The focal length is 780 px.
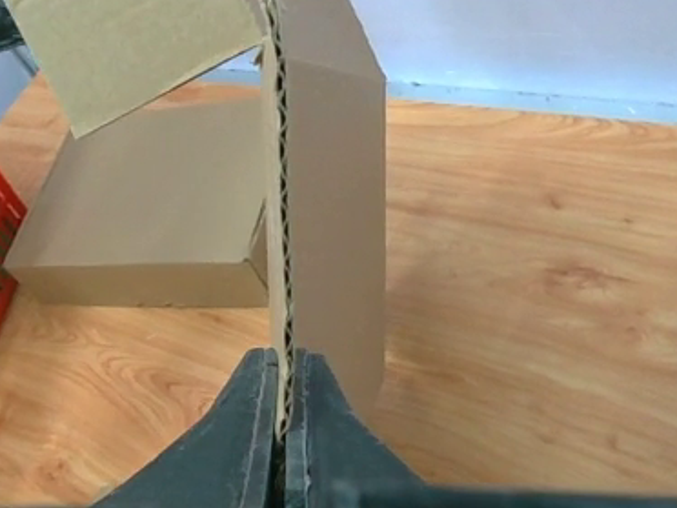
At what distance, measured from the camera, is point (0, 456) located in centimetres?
64.3

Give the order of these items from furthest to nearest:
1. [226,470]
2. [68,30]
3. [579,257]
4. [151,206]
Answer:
[151,206]
[579,257]
[68,30]
[226,470]

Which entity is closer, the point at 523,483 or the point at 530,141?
the point at 523,483

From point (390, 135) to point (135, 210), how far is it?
237 mm

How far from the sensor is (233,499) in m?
0.077

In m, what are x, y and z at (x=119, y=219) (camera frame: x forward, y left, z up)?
(0.675, 0.193, 0.030)

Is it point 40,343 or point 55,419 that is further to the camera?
point 40,343

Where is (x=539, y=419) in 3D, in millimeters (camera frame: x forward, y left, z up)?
(512, -129, -107)

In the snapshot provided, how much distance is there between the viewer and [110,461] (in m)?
0.606

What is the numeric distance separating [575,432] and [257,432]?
440 millimetres

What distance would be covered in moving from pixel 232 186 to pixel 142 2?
44.2cm

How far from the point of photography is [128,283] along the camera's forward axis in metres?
0.667

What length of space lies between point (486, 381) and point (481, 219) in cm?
14.1

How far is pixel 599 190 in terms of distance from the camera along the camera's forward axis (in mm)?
601

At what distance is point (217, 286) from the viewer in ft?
2.086

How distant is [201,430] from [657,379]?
461mm

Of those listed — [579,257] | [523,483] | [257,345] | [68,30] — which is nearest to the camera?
[68,30]

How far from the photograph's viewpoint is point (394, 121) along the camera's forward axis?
720 millimetres

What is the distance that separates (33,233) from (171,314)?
0.521 feet

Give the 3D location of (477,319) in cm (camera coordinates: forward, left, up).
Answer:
(57.0, -9.9, -4.7)

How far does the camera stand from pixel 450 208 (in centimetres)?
63.9

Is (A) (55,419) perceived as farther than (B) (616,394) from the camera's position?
Yes

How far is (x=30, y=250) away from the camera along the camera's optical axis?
69.4 cm
